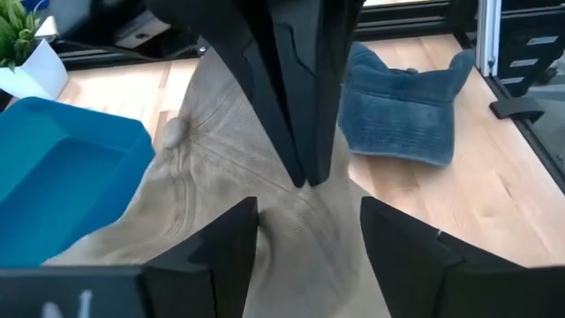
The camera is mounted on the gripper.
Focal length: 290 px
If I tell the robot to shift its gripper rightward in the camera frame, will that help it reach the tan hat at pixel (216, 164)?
no
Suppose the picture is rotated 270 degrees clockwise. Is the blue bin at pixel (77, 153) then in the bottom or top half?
bottom
